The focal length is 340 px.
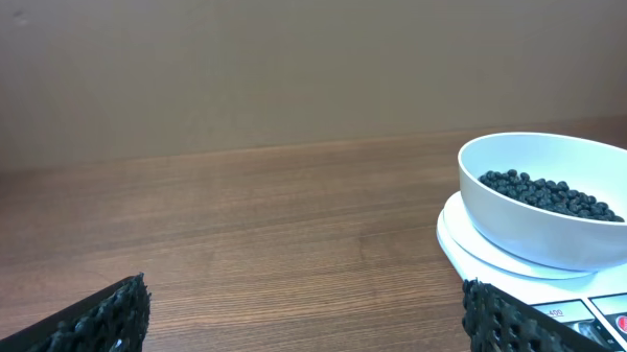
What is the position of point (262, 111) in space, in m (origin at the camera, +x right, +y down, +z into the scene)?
(-0.089, -0.113, 0.595)

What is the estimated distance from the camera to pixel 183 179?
528 millimetres

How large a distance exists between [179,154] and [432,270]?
1.560 ft

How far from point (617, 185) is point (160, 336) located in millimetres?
434

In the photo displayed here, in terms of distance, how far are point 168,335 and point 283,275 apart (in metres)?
0.114

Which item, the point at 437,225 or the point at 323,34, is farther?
the point at 323,34

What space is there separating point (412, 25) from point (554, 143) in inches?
11.90

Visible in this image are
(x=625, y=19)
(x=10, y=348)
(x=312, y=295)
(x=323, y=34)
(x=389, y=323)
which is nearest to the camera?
(x=10, y=348)

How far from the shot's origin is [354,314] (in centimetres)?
29.4

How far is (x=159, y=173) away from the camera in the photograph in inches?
21.68

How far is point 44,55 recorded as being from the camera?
518mm

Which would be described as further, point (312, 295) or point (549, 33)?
point (549, 33)

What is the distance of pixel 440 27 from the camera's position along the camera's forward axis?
55.7 centimetres

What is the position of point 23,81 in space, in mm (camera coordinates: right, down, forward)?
(-457, -148, 531)

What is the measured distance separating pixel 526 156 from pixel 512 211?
14.6cm

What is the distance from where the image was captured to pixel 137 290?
89 mm

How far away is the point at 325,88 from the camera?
0.587 m

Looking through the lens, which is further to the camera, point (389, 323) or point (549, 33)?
point (549, 33)

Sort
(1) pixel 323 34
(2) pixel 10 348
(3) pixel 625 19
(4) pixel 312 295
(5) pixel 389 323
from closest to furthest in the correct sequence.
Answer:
(2) pixel 10 348
(5) pixel 389 323
(4) pixel 312 295
(1) pixel 323 34
(3) pixel 625 19

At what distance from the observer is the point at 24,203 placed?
488mm

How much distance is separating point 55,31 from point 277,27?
0.330 metres

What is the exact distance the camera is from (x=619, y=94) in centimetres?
64.9

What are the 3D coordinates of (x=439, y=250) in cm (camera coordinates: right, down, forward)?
(13.5, 7.9, 36.1)
